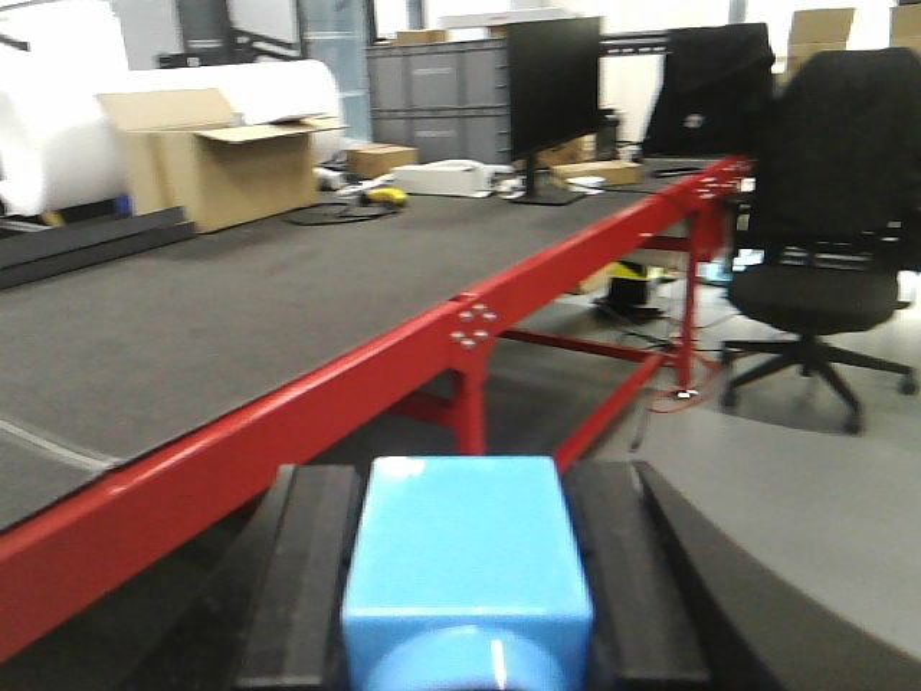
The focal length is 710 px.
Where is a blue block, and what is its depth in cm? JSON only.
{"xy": [468, 553], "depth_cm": 9.3}
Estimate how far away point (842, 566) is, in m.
1.558
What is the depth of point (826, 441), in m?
2.007
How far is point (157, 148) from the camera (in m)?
1.760
